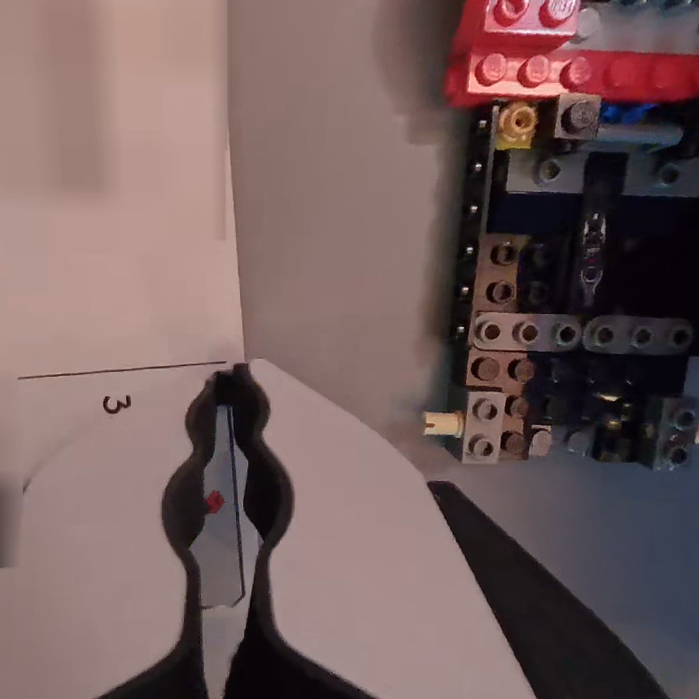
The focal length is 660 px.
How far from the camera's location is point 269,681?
6.7 cm

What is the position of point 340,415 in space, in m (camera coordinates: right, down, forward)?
(-0.003, 0.012, 0.111)

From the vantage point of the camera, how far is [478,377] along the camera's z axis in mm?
147

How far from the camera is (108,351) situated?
0.14 metres

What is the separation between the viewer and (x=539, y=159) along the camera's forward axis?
14.5 cm

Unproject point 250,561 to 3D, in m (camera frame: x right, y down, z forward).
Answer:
(-0.025, 0.052, 0.153)

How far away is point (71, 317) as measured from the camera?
0.449 feet

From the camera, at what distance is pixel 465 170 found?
14.8cm

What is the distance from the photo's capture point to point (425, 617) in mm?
74

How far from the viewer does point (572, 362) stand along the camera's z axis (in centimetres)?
15.3

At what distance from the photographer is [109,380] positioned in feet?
0.46

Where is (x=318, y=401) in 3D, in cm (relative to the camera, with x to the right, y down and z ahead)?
(-0.6, 1.0, 11.4)
